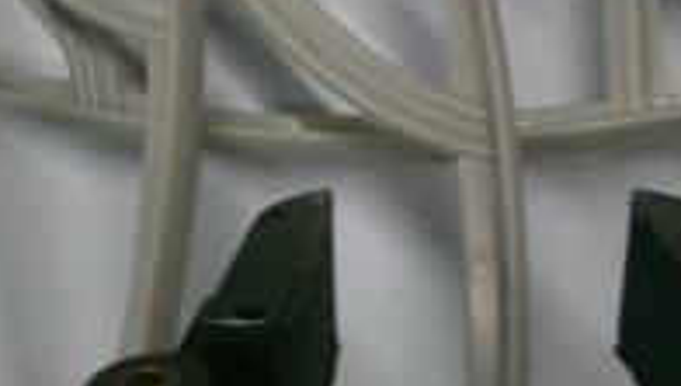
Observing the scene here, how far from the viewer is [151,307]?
13.8 centimetres

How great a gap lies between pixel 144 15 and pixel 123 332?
5.9 centimetres

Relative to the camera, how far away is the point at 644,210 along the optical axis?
0.090 m

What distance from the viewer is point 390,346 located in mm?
141

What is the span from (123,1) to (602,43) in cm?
9.4

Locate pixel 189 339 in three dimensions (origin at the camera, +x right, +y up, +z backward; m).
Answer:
(-0.014, -0.014, -0.075)

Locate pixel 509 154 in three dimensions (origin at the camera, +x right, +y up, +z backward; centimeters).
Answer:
(2.9, 0.6, -12.6)

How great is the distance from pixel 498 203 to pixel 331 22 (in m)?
0.043

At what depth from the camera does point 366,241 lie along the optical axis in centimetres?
14.7

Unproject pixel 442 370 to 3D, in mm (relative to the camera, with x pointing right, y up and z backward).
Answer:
(19, -33, -138)

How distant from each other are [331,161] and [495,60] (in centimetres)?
4.0

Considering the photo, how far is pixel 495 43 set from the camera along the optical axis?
0.129m

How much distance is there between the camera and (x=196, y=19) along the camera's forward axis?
14.4cm

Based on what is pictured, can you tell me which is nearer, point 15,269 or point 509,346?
point 509,346

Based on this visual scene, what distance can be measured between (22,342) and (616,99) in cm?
12.2

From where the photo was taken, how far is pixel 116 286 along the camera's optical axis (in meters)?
0.151

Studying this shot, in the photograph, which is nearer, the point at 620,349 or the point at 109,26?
the point at 620,349

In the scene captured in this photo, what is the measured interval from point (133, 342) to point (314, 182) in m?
0.045

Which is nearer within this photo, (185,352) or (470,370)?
(185,352)

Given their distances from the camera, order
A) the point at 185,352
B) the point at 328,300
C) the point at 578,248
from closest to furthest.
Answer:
the point at 185,352 → the point at 328,300 → the point at 578,248

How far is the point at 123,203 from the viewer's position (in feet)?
0.510

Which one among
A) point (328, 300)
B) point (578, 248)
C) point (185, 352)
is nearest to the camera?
point (185, 352)

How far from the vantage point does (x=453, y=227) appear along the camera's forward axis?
5.71 inches
